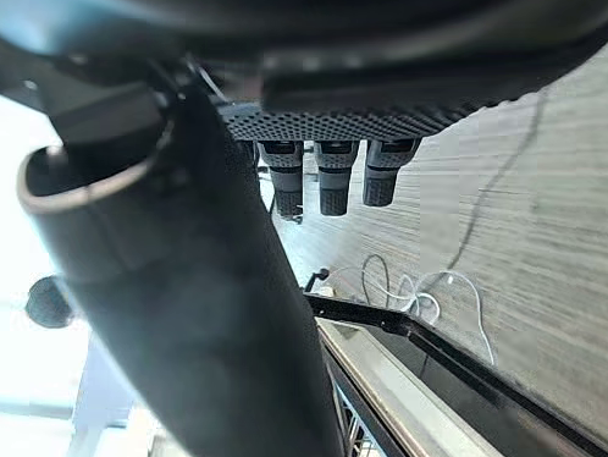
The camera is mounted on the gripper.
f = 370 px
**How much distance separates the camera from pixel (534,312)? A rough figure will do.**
About 80 cm.

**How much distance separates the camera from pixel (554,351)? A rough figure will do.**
About 73 cm.

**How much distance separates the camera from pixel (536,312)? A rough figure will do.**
About 80 cm.

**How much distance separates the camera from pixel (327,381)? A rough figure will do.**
About 8 cm.

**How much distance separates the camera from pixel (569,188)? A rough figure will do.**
About 81 cm.

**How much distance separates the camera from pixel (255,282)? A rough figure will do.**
About 6 cm.

